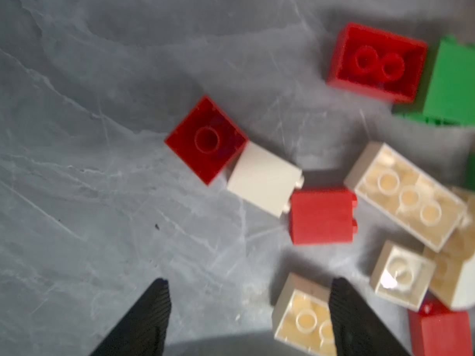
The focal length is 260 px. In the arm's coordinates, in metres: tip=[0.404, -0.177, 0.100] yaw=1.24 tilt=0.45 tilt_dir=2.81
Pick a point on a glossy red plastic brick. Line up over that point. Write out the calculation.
Glossy red plastic brick: at (205, 140)
Where the gripper would land: (251, 221)
Offset right in the picture ≈ -0.024 m
Offset up in the picture ≈ 0.052 m
Picture right, in the arm's axes = (cos(yaw), sin(yaw)) = (cos(1.24), sin(1.24)) = (0.325, 0.946)
Picture up, in the arm's axes = (-sin(yaw), cos(yaw)) = (-0.946, 0.325)
Move = offset right × picture right + offset up × picture up = -0.024 × (0.325, 0.946) + 0.052 × (-0.946, 0.325) = (-0.057, -0.006) m
Target = tip + move = (0.404, -0.177) + (-0.057, -0.006) = (0.347, -0.183) m
Distance to move = √((-0.057)² + (-0.006)²) = 0.057 m
Lined up to begin with (within 0.02 m)? 0.057 ≥ 0.02, so no
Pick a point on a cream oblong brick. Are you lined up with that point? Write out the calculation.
Cream oblong brick: at (387, 180)
Where the gripper would land: (251, 221)
Offset right in the picture ≈ 0.083 m
Offset up in the picture ≈ 0.029 m
Picture right, in the arm's axes = (cos(yaw), sin(yaw)) = (cos(1.24), sin(1.24)) = (0.325, 0.946)
Picture up, in the arm's axes = (-sin(yaw), cos(yaw)) = (-0.946, 0.325)
Move = offset right × picture right + offset up × picture up = 0.083 × (0.325, 0.946) + 0.029 × (-0.946, 0.325) = (0.000, 0.088) m
Target = tip + move = (0.404, -0.177) + (0.000, 0.088) = (0.404, -0.089) m
Distance to move = √(0.000² + 0.088²) = 0.088 m
Lined up (within 0.02 m)? 0.088 ≥ 0.02, so no
